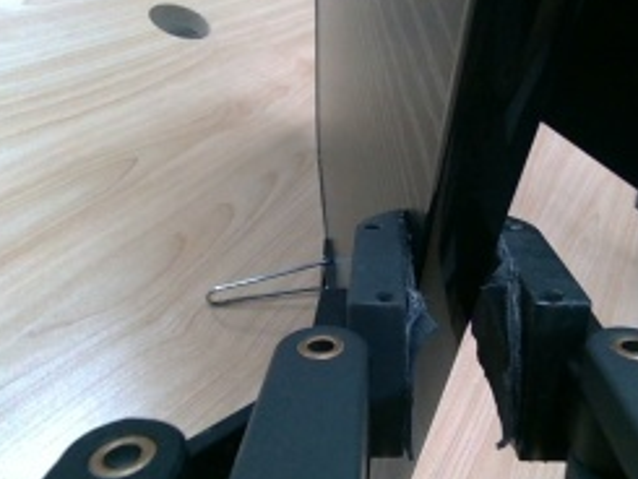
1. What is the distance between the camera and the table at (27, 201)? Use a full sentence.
The range from the camera to the table at (27, 201) is 32.4 cm.
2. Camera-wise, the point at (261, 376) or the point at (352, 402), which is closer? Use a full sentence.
Weighing the point at (261, 376) against the point at (352, 402) for camera distance, the nearer is the point at (352, 402).
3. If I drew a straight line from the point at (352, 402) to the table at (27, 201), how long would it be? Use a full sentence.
From the point at (352, 402) to the table at (27, 201) it is 30.8 cm.
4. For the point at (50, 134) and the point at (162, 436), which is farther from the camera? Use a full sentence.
From the camera's viewpoint, the farther of the point at (50, 134) and the point at (162, 436) is the point at (50, 134).
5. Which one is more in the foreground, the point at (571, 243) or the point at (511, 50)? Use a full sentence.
From the camera's viewpoint, the closer of the point at (571, 243) and the point at (511, 50) is the point at (511, 50).
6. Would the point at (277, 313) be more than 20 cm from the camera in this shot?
yes
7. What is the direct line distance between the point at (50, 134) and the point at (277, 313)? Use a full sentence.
The point at (50, 134) and the point at (277, 313) are 17.7 cm apart.
